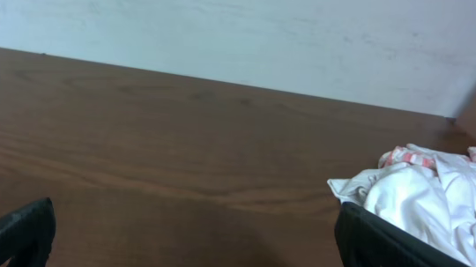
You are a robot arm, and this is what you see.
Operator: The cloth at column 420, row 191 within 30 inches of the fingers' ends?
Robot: Yes.
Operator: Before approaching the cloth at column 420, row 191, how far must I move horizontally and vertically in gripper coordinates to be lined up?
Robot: 9.4 inches to the right, 5.0 inches down.
